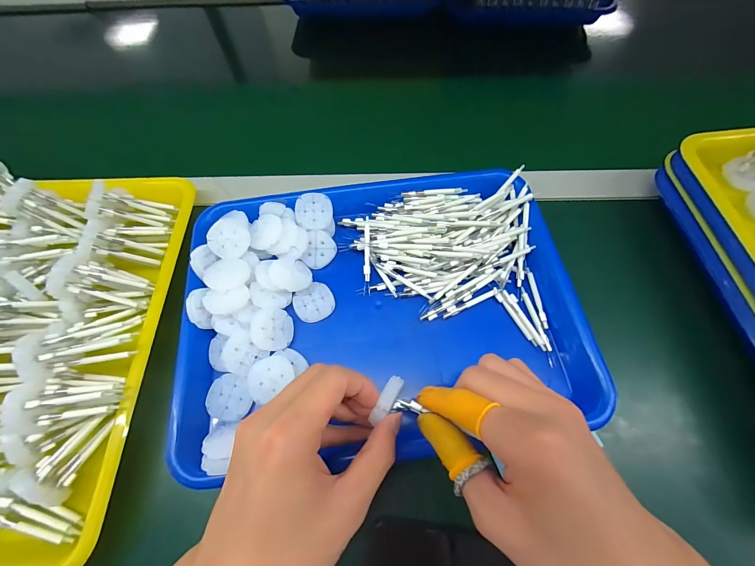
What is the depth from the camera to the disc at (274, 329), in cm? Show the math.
Opposite edges: (249, 329), (293, 329)
Actual size parallel to the image plane ≈ 3.7 cm
Size in pixels = 293 - 249 = 44 px
Focal length ≈ 330 px
Distance = focal length × actual size / size in pixels = 330 × 3.7 / 44 = 27.8 cm
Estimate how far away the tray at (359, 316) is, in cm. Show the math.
Opposite edges: (166, 452), (614, 381)
Actual size parallel to the image plane ≈ 39.4 cm
Size in pixels = √((614 - 166)² + (452 - 381)²) = 454 px
Distance = focal length × actual size / size in pixels = 330 × 39.4 / 454 = 28.6 cm
